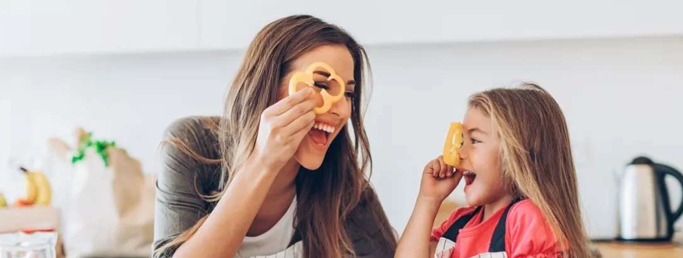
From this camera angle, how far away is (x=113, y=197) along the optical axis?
2.00 m

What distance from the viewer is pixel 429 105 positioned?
2245 mm

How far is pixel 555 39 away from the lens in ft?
6.69

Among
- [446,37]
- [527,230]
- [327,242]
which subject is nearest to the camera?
[527,230]

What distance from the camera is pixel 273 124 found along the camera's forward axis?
1.17 m

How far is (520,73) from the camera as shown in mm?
2206

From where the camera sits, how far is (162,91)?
92.2 inches

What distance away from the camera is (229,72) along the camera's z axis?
2.31 m

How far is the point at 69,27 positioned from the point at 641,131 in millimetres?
1739

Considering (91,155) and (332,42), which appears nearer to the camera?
(332,42)

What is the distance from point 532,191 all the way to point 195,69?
1.46 m

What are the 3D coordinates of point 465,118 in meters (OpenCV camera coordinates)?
(0.22, -0.02, 1.23)

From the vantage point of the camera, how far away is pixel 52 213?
2.13 meters

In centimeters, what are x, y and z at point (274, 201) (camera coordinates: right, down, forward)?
(-14, 15, 147)

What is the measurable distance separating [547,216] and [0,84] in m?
2.01

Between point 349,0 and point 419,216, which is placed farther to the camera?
point 349,0

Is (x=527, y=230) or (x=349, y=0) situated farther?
(x=349, y=0)

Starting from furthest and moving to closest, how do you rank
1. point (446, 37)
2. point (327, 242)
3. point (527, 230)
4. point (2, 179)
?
point (2, 179), point (446, 37), point (327, 242), point (527, 230)

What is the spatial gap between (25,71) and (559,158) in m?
1.91

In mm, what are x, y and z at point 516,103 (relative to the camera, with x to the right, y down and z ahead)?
(294, -44, 1188)

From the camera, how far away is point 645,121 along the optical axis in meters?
2.18

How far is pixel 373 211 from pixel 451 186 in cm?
27

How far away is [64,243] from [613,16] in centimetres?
169
